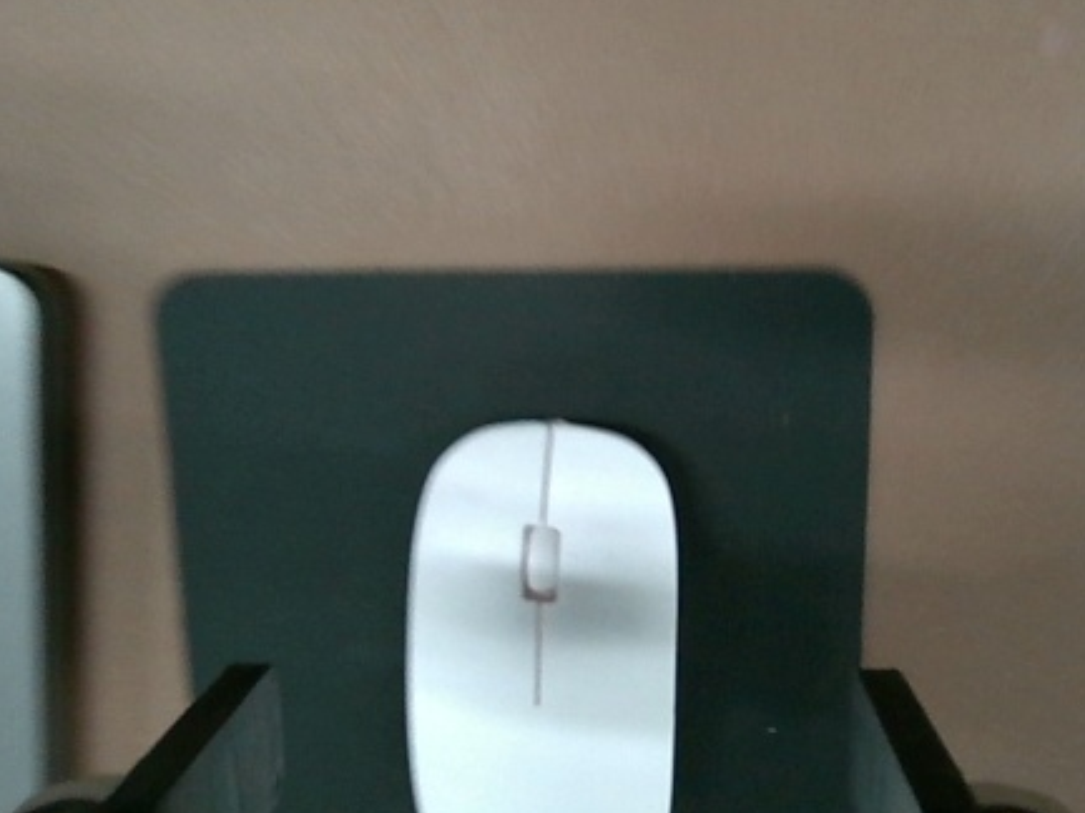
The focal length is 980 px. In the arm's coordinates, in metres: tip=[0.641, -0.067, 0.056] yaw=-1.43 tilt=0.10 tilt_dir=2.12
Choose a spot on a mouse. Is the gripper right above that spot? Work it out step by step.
Mouse: pixel (543, 588)
Where the gripper would land: (598, 611)
Error right in the image ≈ -0.011 m
Error up in the image ≈ 0.006 m
Image right, in the arm's axes = (cos(yaw), sin(yaw)) = (cos(-1.43), sin(-1.43)) = (0.140, -0.990)
Image up, in the arm's axes = (-sin(yaw), cos(yaw)) = (0.990, 0.140)
Move = error right × image right + error up × image up = -0.011 × (0.140, -0.990) + 0.006 × (0.990, 0.140) = (0.004, 0.012) m
New position = tip + move = (0.641, -0.067) + (0.004, 0.012) = (0.645, -0.055) m
Length of the move = √(0.004² + 0.012²) = 0.013 m
Lined up (within 0.02 m)? 0.013 < 0.02, so yes
